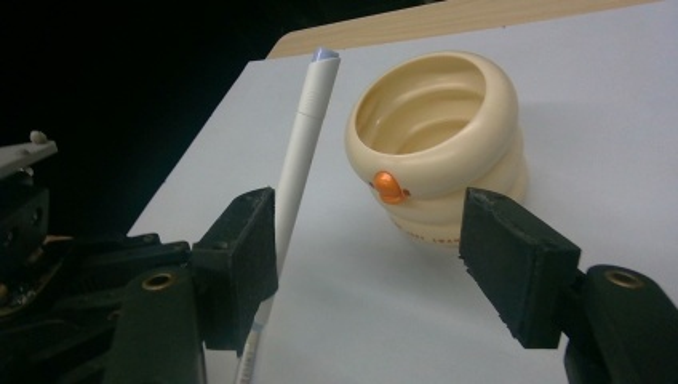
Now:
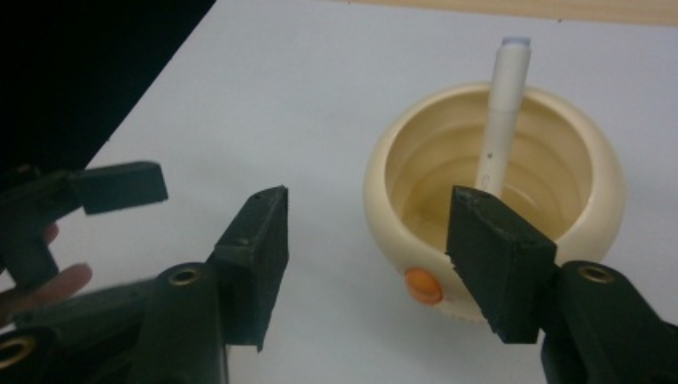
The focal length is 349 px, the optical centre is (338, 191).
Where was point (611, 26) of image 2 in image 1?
[542, 23]
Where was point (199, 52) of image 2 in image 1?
[232, 107]
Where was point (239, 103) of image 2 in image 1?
[264, 135]
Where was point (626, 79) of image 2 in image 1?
[558, 56]
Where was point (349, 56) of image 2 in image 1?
[347, 86]
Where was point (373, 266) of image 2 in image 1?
[375, 228]
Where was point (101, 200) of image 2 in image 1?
moved
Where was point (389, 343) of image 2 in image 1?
[392, 282]
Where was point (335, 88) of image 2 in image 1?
[337, 110]
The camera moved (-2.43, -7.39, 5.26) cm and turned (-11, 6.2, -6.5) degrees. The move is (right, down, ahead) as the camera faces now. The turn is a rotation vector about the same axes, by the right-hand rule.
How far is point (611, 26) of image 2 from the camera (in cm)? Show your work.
Same point in image 1: (542, 23)
Lens distortion: small
With the camera's turn undone = (542, 23) rotated by (11, -6.2, 6.5) degrees = (535, -30)
Shift in x = 535 - 611 = -76 px
Pixels from centre = 535 - 338 = 197 px
Depth = (focal length * move right - pixels from centre * move ahead) / shift = (349 * (-2.43) - 197 * 5.26) / (-76) = (-848.07 - 1036.22) / (-76) = -1884.29 / (-76) = 24.8 cm
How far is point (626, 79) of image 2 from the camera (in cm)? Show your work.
Same point in image 1: (558, 56)
Lens distortion: small
With the camera's turn undone = (558, 56) rotated by (11, -6.2, 6.5) degrees = (543, 10)
Shift in x = 543 - 626 = -83 px
Pixels from centre = 543 - 338 = 205 px
Depth = (focal length * move right - pixels from centre * move ahead) / shift = (349 * (-2.43) - 205 * 5.26) / (-83) = (-848.07 - 1078.3) / (-83) = -1926.37 / (-83) = 23.2 cm
